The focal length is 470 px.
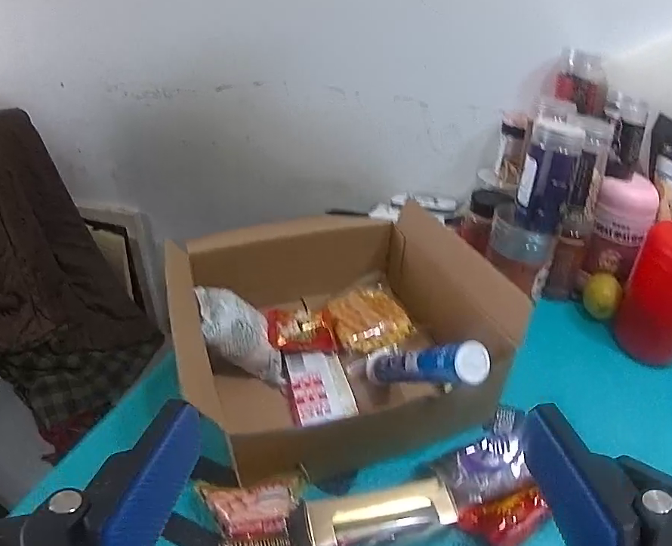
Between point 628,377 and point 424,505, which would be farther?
point 628,377

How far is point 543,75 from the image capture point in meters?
0.56

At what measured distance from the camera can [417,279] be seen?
1.623 ft

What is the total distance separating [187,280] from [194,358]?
114 mm

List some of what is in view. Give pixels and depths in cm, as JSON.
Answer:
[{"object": "red canister", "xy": [664, 292], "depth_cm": 40.6}, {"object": "open cardboard box", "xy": [457, 409], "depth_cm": 34.6}, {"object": "red snack packet", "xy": [254, 529], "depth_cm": 26.2}, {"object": "grey bag", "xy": [236, 330], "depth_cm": 39.3}, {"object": "lemon", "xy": [600, 295], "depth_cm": 50.2}, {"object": "gold box", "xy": [374, 521], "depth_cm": 27.1}]

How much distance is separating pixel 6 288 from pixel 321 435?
0.66m

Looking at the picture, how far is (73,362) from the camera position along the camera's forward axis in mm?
753

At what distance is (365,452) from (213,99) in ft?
2.12

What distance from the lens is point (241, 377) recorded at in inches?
16.82

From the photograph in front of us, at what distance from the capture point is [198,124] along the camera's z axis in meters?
0.78

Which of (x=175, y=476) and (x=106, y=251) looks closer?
(x=175, y=476)

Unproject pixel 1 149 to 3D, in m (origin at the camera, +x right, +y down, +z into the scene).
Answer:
(-0.606, -0.222, 0.657)

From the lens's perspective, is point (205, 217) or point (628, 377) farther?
point (205, 217)

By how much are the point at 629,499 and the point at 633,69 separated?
0.64 meters

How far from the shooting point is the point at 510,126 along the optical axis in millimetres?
575

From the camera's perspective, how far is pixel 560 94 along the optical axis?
1.738 ft

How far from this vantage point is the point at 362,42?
624 mm

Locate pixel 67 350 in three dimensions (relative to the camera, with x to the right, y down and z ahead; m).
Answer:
(-0.503, 0.142, 0.755)
